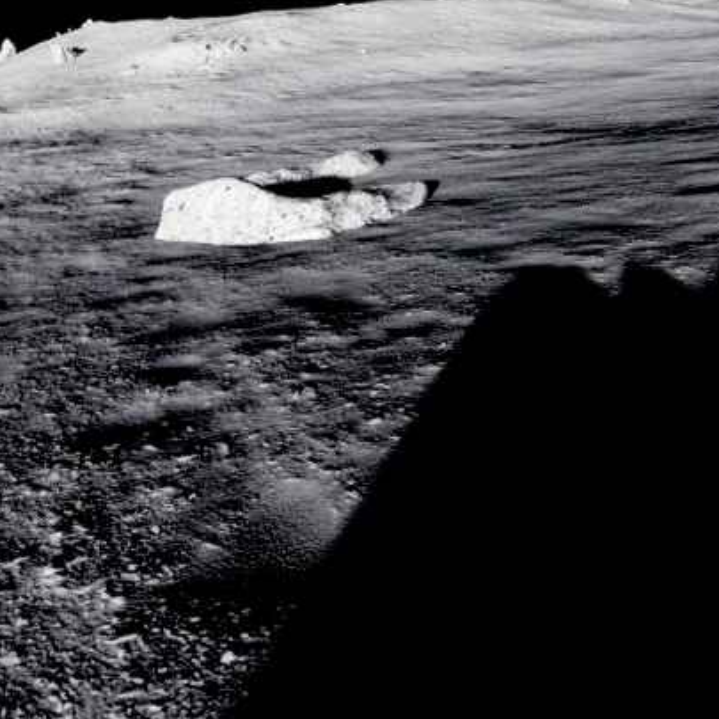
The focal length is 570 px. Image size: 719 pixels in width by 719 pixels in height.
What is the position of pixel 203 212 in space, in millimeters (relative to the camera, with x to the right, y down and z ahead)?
(-3077, -2915, 10854)

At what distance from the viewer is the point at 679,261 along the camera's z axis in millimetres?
6028

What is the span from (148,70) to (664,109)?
48622mm

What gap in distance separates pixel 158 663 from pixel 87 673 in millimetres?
305

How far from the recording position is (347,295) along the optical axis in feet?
21.9

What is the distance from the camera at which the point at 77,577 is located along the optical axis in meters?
3.06

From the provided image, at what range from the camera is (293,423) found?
4.16 m

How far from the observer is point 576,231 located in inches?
304

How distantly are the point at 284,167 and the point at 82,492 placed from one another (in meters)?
14.9

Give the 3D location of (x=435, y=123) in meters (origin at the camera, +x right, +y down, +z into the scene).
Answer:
(3.42, -10.63, 24.57)

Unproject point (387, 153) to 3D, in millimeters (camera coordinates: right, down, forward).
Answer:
(965, -7077, 18810)

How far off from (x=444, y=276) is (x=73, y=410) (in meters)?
4.22

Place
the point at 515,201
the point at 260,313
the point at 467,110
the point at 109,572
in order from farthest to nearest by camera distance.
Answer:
the point at 467,110, the point at 515,201, the point at 260,313, the point at 109,572

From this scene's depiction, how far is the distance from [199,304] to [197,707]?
5.50 meters

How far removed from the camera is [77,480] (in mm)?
3919

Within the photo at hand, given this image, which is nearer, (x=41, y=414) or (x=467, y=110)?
(x=41, y=414)

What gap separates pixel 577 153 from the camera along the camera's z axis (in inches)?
575

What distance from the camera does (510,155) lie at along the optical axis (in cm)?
1608

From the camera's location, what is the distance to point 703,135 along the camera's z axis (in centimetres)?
1441

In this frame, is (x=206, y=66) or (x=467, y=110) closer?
(x=467, y=110)

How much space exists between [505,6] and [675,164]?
6914cm

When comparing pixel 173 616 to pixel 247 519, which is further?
pixel 247 519

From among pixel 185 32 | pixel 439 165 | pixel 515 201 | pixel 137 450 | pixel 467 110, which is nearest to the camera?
pixel 137 450
